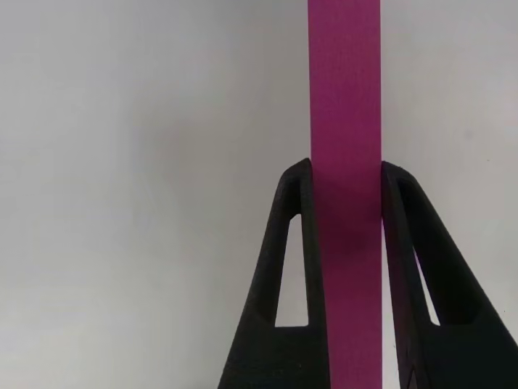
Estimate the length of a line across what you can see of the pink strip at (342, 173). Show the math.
Real span ≈ 1.8 cm
Opposite edges: (312, 173), (380, 173)
Span in pixels = 380 - 312 = 68 px
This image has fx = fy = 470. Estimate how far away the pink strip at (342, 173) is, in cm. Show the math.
Distance from the camera = focal length · real span / span in pixels = 470 · 1.8 / 68 = 12.4 cm
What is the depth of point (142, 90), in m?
0.197
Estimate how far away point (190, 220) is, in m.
0.202
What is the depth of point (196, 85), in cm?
20.0
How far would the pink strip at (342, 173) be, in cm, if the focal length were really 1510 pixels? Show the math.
Distance from the camera = focal length · real span / span in pixels = 1510 · 1.8 / 68 = 40.0 cm
